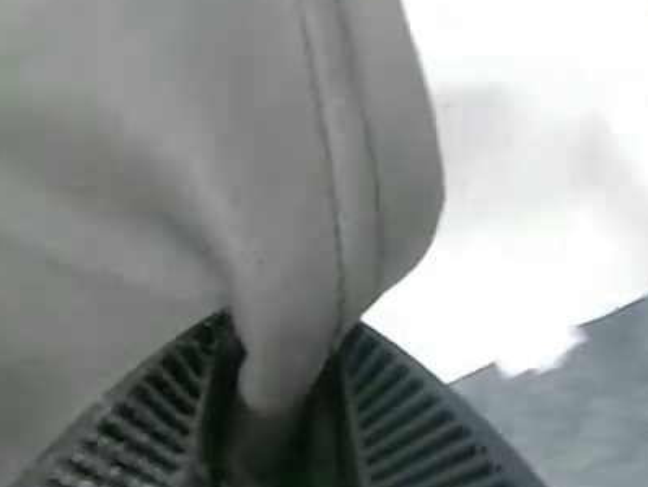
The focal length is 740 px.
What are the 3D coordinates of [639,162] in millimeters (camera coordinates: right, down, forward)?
(106, -27, 250)

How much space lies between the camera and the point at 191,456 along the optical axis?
0.316ft

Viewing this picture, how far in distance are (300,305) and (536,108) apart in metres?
0.163

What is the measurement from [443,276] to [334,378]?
0.470ft

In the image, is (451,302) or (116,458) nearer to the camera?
(116,458)

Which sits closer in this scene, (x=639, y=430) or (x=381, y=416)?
(x=381, y=416)

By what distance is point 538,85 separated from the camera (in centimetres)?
25.7

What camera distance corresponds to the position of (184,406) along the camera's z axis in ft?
0.343

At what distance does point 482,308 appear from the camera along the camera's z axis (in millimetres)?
254

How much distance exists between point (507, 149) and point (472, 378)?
0.080m

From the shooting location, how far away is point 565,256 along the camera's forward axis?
0.253 metres

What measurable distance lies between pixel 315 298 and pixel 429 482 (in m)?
0.042

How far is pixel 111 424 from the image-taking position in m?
0.099

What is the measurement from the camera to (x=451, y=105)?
0.860 ft

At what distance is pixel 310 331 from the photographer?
12.6cm

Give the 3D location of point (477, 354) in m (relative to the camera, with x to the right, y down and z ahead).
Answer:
(0.052, 0.038, 0.252)

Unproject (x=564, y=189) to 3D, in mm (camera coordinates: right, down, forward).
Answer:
(82, -18, 254)

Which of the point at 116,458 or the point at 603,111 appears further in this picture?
the point at 603,111

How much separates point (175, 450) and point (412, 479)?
0.031 metres

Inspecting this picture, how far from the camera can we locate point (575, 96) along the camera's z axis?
10.04 inches
